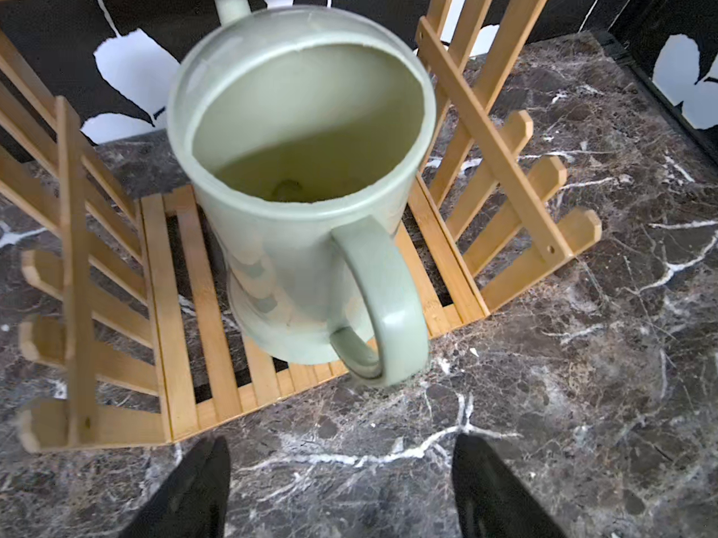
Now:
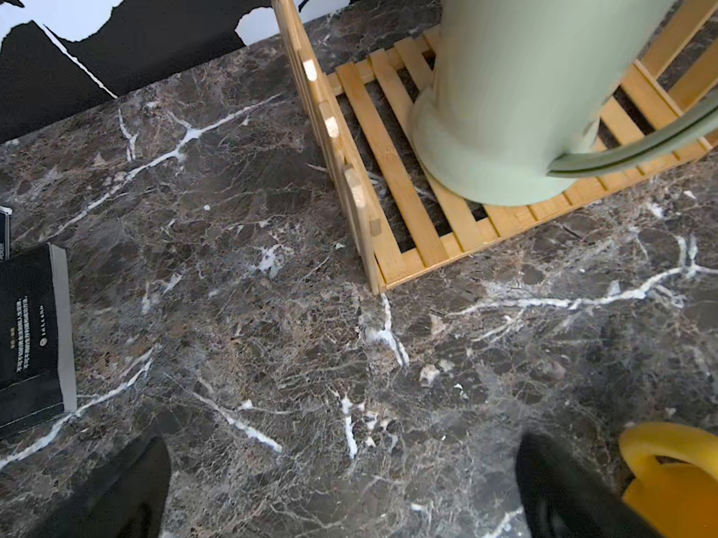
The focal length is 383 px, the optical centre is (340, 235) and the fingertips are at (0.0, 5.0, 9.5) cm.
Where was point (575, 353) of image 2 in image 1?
[353, 516]
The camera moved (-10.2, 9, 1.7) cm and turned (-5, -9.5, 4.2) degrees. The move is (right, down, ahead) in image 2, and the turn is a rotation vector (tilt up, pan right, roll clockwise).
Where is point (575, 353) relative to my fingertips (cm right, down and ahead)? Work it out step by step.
Same point in image 1: (353, 516)
Lens distortion: small
Corrected for the turn = (353, 516) rotated by (5, 9.5, -4.2) degrees = (434, 469)
Disparity in x = 434 − 575 = -141 px
Pixels from centre = 434 − 340 = 94 px
Depth = (focal length × move right − pixels from centre × move ahead) ÷ disparity = (383 × (-10.2) − 94 × 1.7) ÷ (-141) = (-3906.6 − 159.8) ÷ (-141) = -4066.4 ÷ (-141) = 28.8 cm
Right of the camera ≈ 17.7 cm
Down from the camera ≈ 8.4 cm
Offset = (right, down, depth) − fingertips = (17.7, 8.4, 28.8) − (0.0, 5.0, 9.5) = (17.7, 3.4, 19.3) cm
Would the fingertips close on that exact spot? no
